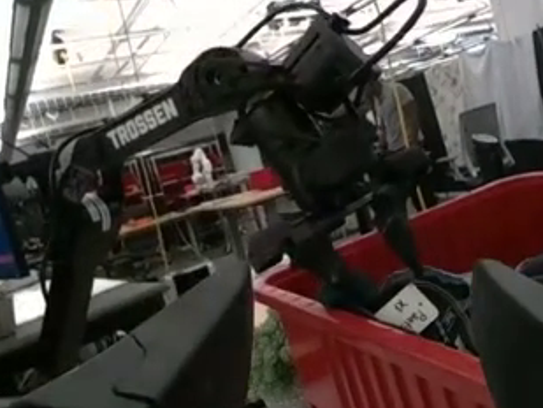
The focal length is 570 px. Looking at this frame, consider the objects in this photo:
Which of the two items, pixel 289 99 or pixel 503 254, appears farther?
pixel 503 254

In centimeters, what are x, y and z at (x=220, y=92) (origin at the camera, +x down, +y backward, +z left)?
(-10.8, -55.3, 4.8)

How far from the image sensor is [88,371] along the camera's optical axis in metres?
0.07

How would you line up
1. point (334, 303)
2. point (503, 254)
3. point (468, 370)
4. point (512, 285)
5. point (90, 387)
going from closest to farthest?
1. point (90, 387)
2. point (512, 285)
3. point (468, 370)
4. point (334, 303)
5. point (503, 254)

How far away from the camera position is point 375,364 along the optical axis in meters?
0.46

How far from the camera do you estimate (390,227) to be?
0.53 metres

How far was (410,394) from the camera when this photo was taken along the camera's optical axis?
0.42 m

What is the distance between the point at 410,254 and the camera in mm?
541

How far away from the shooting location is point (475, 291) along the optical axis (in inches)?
4.23

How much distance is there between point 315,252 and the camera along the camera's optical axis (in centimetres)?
51.2

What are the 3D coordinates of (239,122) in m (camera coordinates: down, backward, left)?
(-0.081, -0.564, 0.030)

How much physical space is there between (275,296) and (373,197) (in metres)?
0.18

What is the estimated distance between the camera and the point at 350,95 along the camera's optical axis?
20.66 inches

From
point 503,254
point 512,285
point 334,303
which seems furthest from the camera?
point 503,254

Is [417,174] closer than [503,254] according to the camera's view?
Yes

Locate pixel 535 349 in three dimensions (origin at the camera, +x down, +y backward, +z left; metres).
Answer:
(0.021, -0.081, -0.038)

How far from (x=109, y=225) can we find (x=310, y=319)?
0.887 ft

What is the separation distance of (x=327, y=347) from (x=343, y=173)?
0.17m

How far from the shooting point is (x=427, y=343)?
0.37m

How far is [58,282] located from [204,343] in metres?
0.66

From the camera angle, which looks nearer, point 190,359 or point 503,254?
point 190,359

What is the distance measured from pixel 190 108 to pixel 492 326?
0.51 metres
